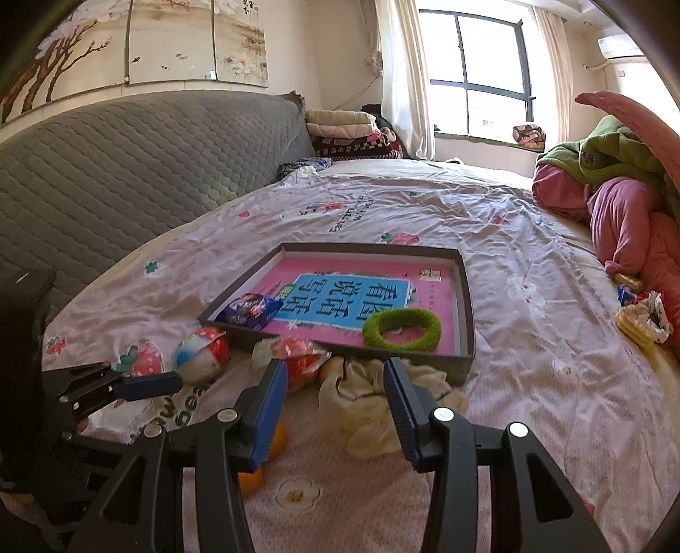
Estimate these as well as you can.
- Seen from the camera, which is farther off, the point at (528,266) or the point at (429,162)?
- The point at (429,162).
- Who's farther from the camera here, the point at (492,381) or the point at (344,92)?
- The point at (344,92).
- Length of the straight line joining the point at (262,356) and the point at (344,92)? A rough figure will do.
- About 116 inches.
